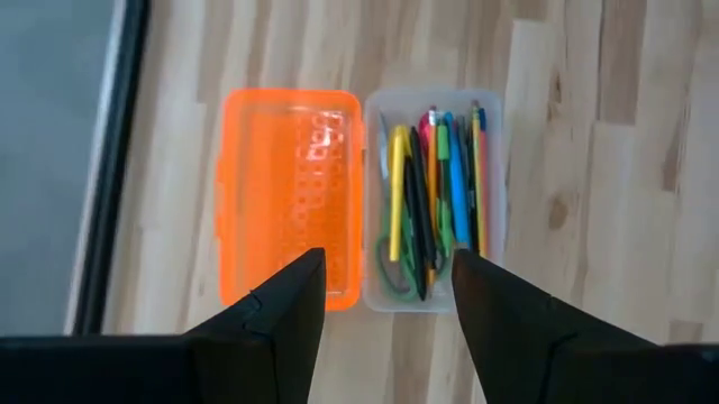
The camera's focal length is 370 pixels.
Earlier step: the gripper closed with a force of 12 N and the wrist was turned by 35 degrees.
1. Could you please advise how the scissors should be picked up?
Grip them by the handles and keep clear of the blades.
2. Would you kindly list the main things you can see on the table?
A lidded box, scissors, pens and pencils.
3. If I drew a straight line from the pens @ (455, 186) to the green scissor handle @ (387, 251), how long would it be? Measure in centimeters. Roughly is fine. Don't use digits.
Nine centimetres
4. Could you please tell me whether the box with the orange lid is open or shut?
The box is open.
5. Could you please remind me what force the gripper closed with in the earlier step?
12 N
